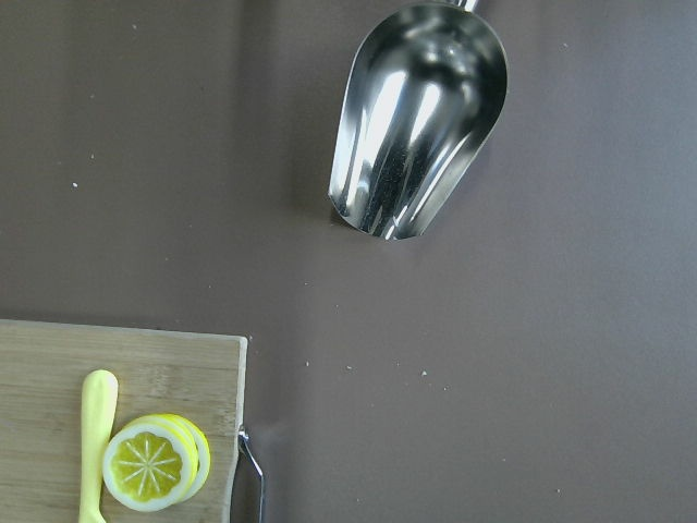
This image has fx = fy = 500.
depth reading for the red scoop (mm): Red scoop not found
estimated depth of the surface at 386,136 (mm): 328
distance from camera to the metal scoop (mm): 327
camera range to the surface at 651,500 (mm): 344
